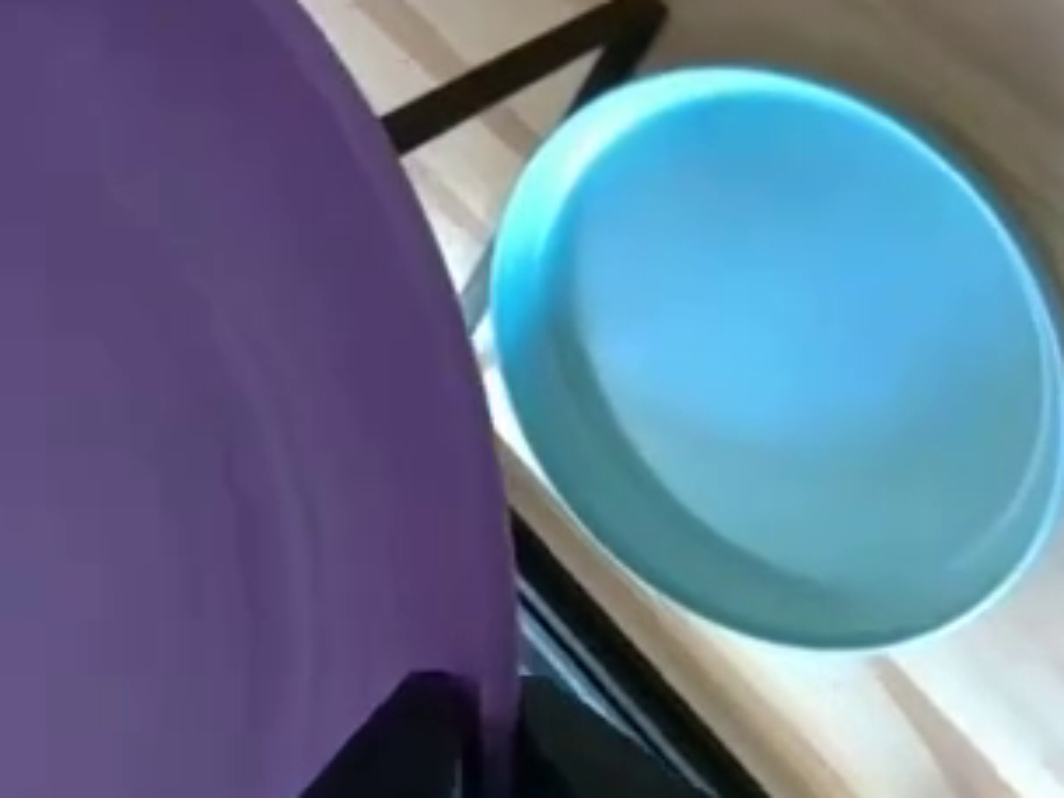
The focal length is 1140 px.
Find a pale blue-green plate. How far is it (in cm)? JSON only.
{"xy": [782, 348], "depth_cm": 34.3}
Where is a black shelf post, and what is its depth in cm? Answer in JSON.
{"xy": [526, 68], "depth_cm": 27.9}
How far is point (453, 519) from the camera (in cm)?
10.6
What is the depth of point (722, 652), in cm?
42.7
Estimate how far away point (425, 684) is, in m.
0.10
